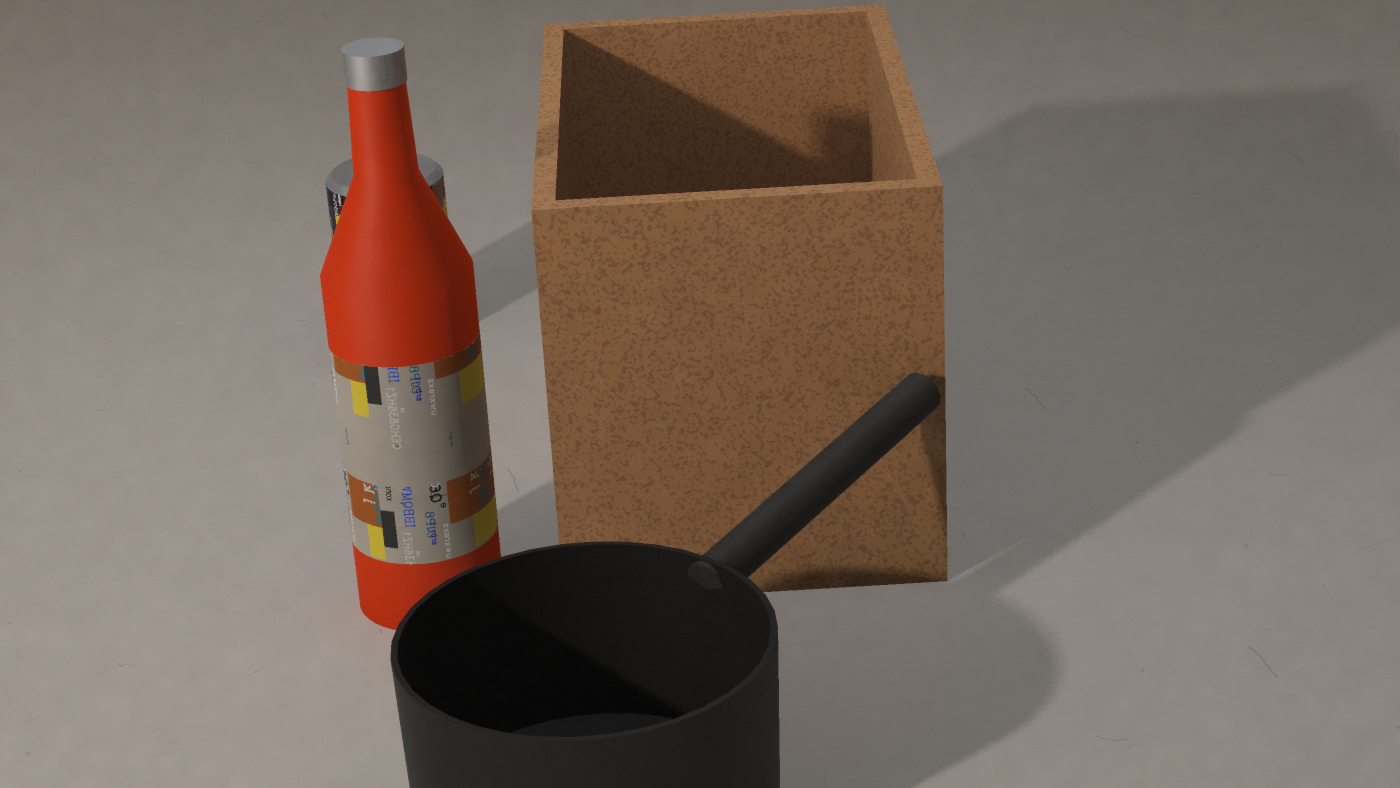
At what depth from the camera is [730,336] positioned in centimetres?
130.7

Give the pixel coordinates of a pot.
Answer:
[620, 648]

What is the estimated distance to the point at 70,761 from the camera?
125.7 cm

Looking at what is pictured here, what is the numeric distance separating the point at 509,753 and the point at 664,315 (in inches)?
11.49

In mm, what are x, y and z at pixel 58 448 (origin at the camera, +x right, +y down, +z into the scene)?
(-382, 32, 1568)

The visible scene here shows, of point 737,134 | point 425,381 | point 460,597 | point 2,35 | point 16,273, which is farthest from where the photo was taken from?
point 2,35

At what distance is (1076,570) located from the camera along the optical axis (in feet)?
4.51

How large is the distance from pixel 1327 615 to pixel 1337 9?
101.1 centimetres

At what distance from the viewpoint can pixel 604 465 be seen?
4.382 ft

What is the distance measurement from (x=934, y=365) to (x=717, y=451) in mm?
118

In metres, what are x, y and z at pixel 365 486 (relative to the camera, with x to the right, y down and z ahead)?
(-0.168, 0.047, 1.323)

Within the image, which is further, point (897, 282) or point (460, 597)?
point (897, 282)

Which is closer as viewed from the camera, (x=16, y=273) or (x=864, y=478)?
(x=864, y=478)

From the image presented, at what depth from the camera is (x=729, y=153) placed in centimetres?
157.2

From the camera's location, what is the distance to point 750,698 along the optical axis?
1.11m

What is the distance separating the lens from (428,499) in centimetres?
131.9

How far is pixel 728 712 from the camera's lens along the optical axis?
3.621ft

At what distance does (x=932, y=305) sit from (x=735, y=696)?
0.922 feet
